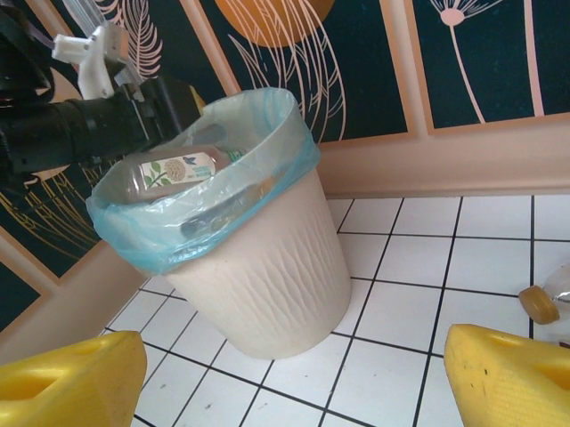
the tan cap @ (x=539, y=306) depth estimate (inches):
14.7
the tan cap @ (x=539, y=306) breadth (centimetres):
3.1
